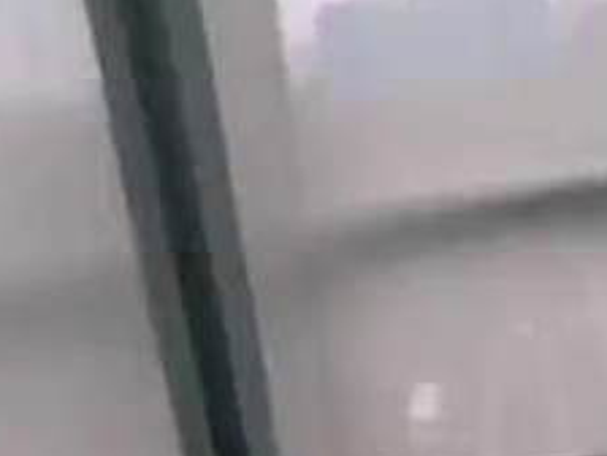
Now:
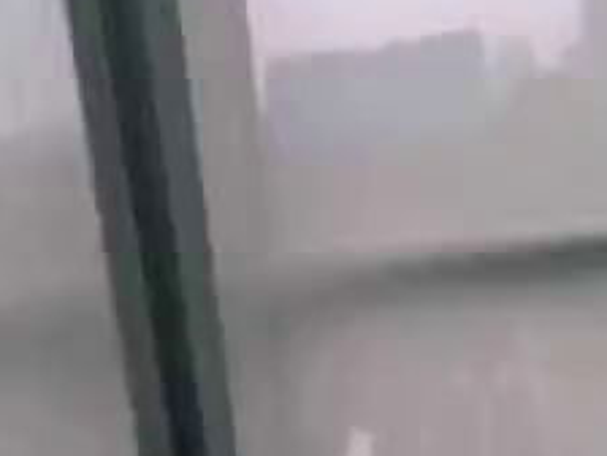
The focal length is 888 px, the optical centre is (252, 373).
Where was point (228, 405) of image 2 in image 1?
[261, 367]
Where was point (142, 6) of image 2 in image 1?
out of view
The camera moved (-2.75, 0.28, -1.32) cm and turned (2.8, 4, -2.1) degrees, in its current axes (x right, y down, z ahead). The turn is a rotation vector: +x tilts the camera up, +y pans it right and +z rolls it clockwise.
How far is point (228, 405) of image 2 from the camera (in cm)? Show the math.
Same point in image 1: (261, 367)
Lens distortion: small
Without the rotation = (261, 367) rotated by (-2.8, -4, 2.1) degrees = (198, 410)
Shift in x = 198 - 228 = -30 px
Pixels from centre = 198 - 252 = -54 px
Depth = (focal length * move right - pixels from centre * move ahead) / shift = (888 * (-2.75) - (-54) * (-1.32)) / (-30) = (-2442 - 71.28) / (-30) = -2513.28 / (-30) = 83.8 cm
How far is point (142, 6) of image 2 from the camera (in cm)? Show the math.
Same point in image 1: out of view, so can't triangulate
Estimated depth ≈ 73.9 cm
